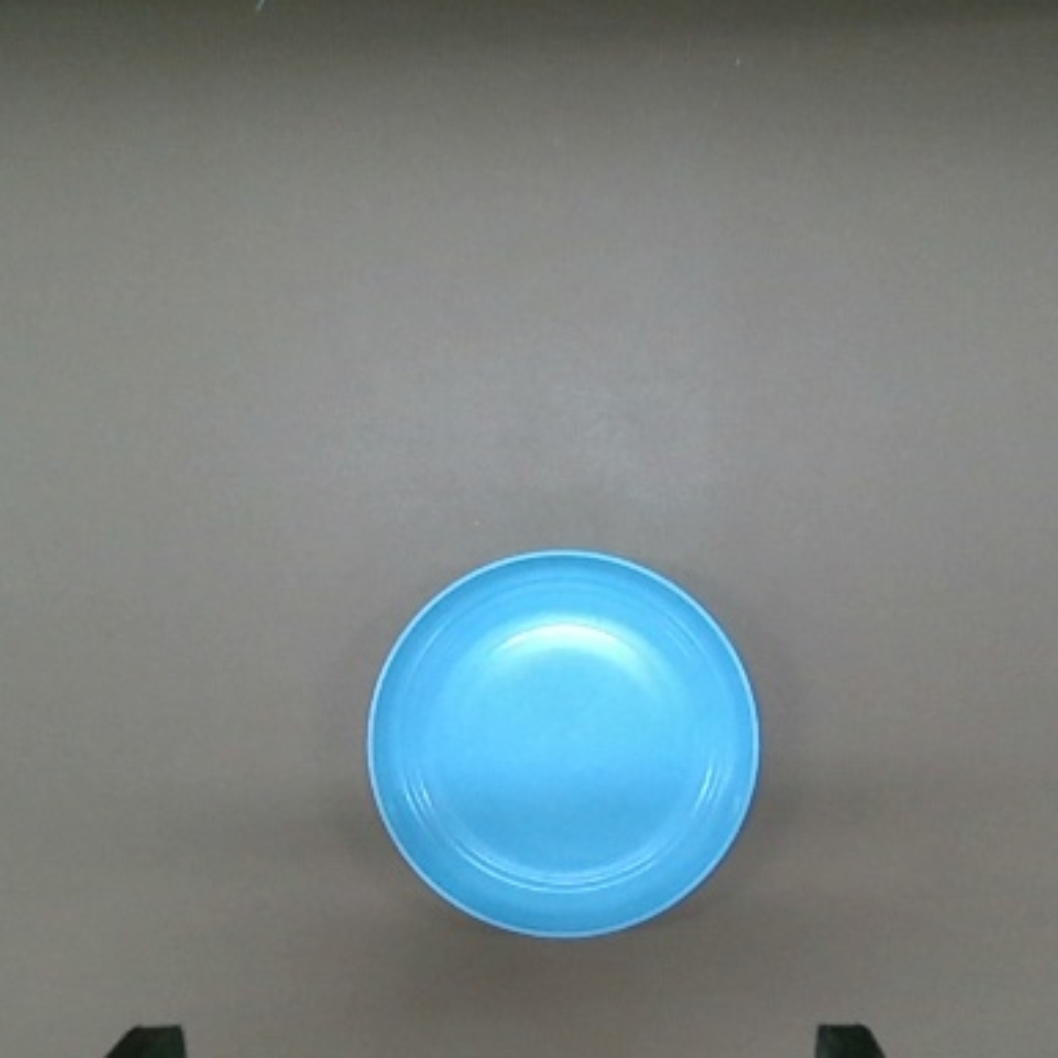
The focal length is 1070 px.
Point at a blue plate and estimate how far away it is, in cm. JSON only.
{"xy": [567, 715], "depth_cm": 55.5}
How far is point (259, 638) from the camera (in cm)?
55.9
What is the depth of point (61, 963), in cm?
56.9
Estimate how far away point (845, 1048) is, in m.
0.14
